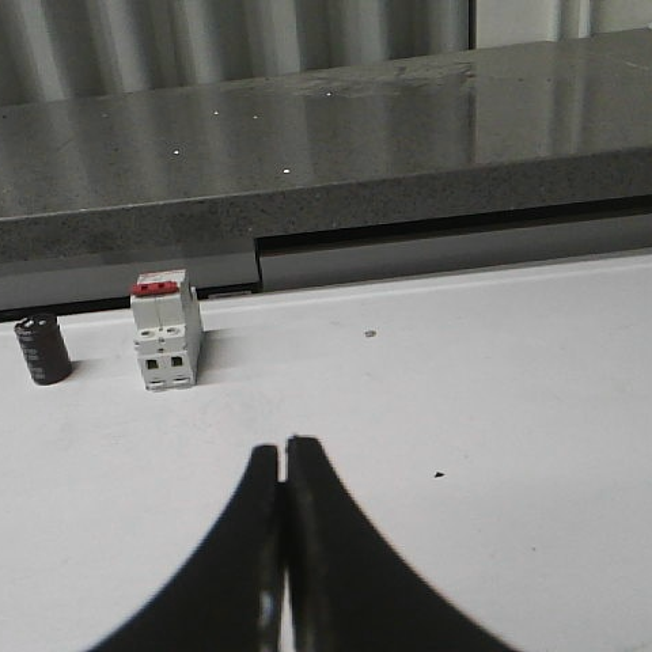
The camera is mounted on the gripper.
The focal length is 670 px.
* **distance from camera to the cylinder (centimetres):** 48.4
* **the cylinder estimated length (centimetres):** 5.2
